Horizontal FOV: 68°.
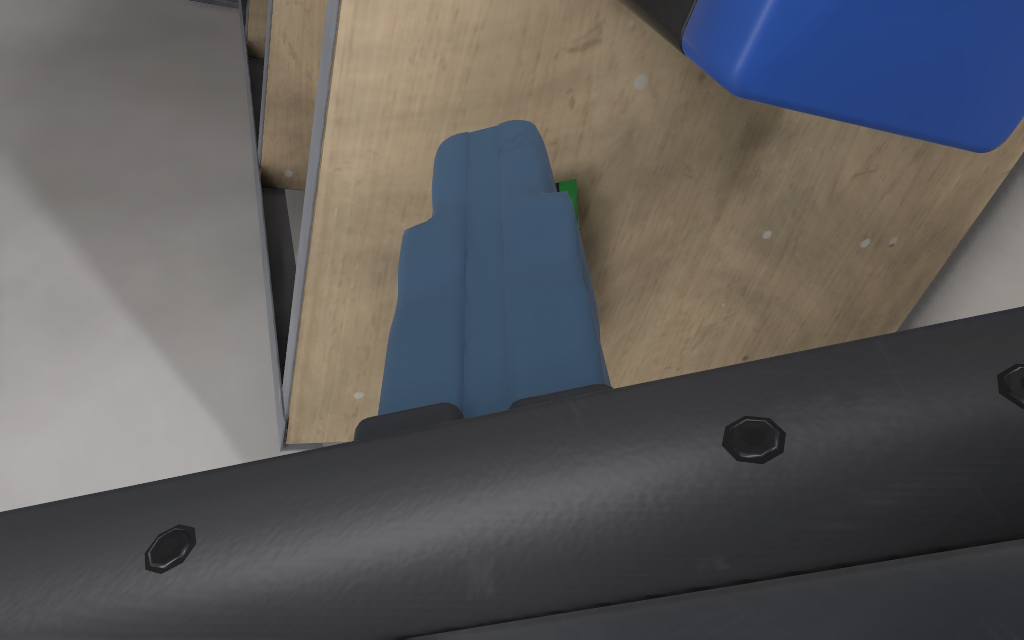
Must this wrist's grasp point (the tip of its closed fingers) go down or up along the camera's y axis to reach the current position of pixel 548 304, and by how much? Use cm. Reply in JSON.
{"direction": "down", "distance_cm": 2.7}

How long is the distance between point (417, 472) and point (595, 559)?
0.02m

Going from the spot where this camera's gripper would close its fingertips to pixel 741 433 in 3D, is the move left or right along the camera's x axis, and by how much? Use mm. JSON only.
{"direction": "right", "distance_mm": 21}

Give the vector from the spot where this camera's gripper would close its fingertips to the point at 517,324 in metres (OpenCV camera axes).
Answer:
(0.004, 0.030, -0.054)

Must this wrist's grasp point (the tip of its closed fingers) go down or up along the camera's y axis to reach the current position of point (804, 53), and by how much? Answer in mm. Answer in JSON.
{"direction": "up", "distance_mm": 99}

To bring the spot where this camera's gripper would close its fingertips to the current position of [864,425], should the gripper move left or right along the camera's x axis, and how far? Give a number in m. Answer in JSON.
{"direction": "right", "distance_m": 0.030}

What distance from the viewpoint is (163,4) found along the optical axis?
5.425 ft

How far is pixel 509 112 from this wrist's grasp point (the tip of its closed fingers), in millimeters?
408

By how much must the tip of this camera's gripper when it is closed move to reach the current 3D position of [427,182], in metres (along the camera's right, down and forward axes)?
(-0.059, -0.072, 0.407)

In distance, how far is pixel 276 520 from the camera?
0.216ft

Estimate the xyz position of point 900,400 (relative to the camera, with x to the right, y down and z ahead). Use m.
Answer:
(0.030, 0.006, 0.059)

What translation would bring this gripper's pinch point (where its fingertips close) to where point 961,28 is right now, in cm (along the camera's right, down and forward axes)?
(23.0, -11.8, 23.5)

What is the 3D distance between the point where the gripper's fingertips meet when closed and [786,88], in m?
0.28

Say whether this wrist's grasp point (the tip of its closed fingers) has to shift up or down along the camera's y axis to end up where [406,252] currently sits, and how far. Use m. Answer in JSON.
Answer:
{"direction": "down", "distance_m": 0.019}

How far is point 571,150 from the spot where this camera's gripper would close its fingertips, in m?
0.44

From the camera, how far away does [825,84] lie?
1.254ft

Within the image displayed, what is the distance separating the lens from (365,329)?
628mm

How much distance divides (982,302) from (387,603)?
87.9cm

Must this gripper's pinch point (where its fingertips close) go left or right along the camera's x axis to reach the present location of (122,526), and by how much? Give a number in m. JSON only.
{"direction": "left", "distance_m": 0.033}

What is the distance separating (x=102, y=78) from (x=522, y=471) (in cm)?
149.5
